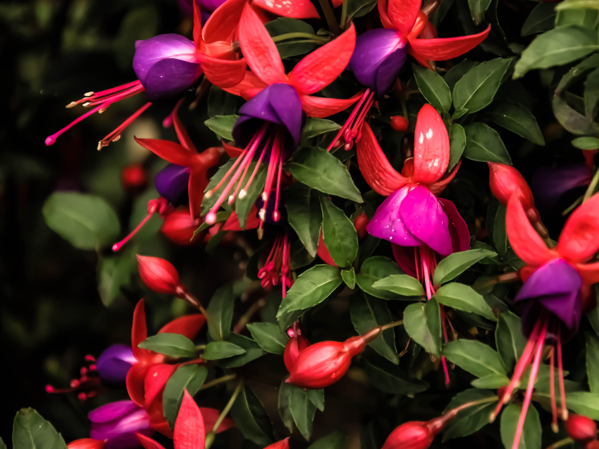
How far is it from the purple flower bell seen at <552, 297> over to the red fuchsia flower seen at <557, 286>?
Roughly 3 mm.
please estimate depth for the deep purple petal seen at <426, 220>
169 mm from the camera.
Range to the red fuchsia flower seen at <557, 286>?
The camera is 151 mm from the red fuchsia flower seen at <557, 286>.
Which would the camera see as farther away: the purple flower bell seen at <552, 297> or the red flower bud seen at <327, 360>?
the red flower bud
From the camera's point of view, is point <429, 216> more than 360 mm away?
no
